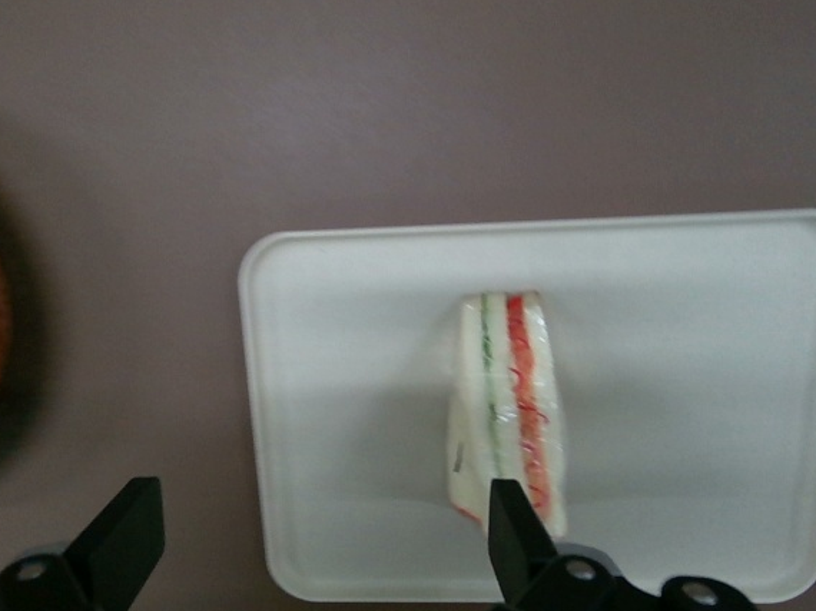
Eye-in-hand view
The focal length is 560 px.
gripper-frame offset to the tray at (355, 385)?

right: 0.2 cm, down: 3.4 cm, forward: 20.5 cm

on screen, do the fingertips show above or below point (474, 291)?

below

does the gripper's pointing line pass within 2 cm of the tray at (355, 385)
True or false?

false

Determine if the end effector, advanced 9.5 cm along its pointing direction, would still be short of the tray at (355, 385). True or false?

true

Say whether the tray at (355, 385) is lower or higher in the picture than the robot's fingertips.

higher

